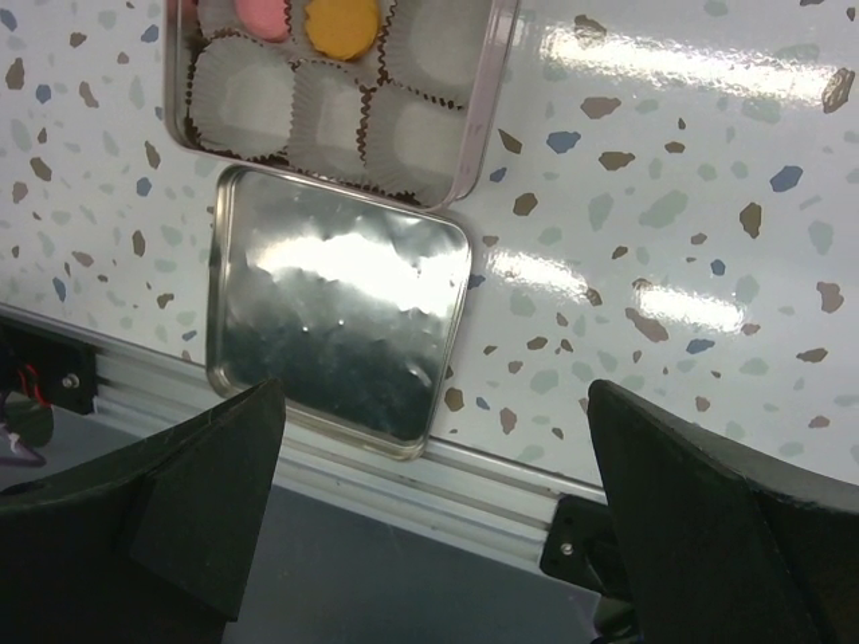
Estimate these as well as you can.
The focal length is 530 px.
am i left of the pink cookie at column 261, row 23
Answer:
No
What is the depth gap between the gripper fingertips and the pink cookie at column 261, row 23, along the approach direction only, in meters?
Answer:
0.261m
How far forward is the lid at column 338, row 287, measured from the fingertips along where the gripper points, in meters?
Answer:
0.180m
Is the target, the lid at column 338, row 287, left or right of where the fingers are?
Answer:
Left
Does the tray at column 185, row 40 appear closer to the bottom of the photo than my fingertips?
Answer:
No
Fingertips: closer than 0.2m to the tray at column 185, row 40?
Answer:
No
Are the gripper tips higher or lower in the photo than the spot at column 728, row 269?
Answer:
Lower
